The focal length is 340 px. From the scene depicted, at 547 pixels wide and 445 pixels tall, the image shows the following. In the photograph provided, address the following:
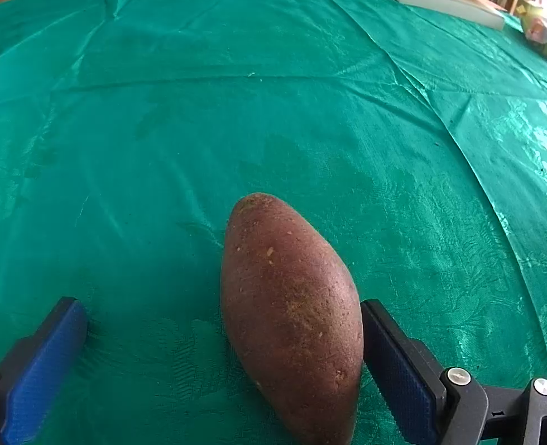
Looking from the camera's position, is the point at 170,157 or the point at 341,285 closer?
the point at 341,285

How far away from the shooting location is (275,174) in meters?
0.156

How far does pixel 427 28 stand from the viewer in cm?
30.9

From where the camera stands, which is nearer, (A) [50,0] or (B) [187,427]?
(B) [187,427]

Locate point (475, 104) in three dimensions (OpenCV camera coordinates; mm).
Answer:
(163, -88, 226)

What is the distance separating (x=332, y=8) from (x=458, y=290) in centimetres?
29.0

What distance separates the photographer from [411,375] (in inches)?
3.08

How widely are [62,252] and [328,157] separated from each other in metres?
0.128

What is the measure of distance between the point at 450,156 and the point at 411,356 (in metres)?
0.139

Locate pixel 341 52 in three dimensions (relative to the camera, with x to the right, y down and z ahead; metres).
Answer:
(0.055, -0.126, 0.236)

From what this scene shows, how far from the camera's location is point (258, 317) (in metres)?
0.087

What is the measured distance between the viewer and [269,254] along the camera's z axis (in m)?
0.092

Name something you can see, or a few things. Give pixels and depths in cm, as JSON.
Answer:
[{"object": "green tablecloth", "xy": [220, 108], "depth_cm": 17.9}]

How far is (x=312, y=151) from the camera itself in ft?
0.549

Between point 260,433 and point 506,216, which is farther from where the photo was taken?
point 506,216

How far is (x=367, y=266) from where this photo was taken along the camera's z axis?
0.440 ft

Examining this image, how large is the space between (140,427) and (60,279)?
0.064 metres

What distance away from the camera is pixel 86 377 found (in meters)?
0.095
